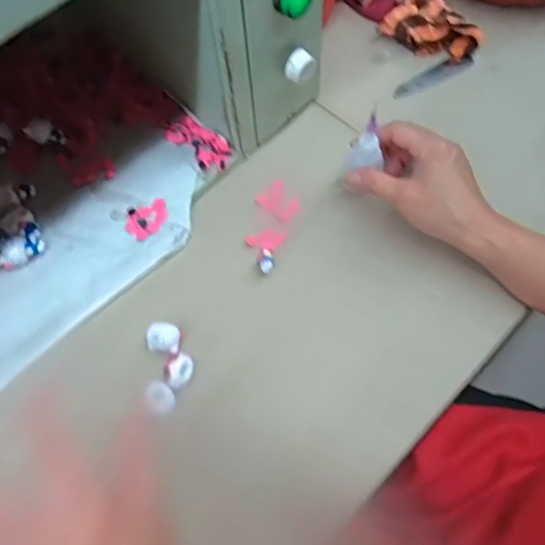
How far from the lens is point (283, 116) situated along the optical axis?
1.677ft

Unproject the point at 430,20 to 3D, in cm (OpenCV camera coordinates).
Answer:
(15.8, -25.3, 55.0)

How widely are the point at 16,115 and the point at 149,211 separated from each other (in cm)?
15.9

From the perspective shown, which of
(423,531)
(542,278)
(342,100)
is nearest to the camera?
(542,278)

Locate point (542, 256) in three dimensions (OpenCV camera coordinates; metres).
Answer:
(0.203, -0.012, 0.412)

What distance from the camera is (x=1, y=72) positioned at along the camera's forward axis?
51.0 centimetres

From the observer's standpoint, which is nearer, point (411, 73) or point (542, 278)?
point (542, 278)

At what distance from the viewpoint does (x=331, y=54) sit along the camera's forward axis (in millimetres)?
551

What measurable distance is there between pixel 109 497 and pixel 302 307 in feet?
0.82

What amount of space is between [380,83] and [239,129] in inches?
6.87

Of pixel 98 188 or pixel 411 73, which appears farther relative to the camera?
pixel 411 73

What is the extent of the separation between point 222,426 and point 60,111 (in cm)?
32.2

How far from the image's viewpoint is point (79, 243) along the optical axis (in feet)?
1.49

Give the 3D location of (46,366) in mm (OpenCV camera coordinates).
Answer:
(-186, 77, 451)

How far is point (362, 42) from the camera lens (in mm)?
562

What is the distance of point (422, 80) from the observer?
1.782 ft

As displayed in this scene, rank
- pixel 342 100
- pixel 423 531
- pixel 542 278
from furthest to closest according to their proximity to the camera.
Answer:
pixel 342 100
pixel 423 531
pixel 542 278

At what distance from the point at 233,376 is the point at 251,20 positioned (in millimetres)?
292

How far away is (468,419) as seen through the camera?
48.1 centimetres

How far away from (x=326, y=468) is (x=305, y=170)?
0.27 metres

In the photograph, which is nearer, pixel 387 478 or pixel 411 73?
pixel 387 478

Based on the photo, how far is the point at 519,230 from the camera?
0.42 metres

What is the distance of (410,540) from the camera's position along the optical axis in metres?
0.46
